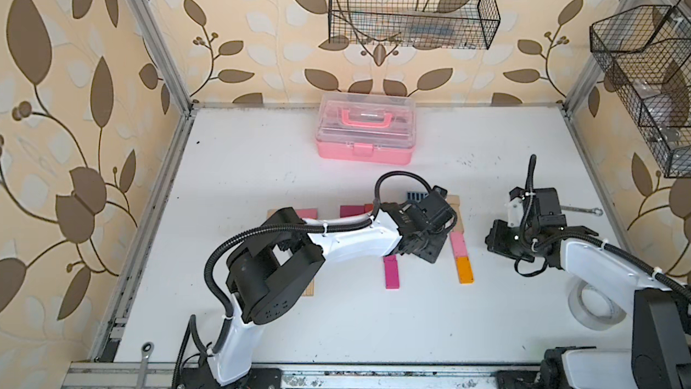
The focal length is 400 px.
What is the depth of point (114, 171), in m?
0.93
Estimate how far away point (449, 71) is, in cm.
117.1
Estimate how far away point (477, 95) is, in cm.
123.9
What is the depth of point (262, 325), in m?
0.52
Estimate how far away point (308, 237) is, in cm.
52.3
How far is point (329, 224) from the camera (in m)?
0.57
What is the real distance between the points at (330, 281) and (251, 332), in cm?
33.4
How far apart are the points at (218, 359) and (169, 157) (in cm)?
70.7
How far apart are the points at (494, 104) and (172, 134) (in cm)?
99.2
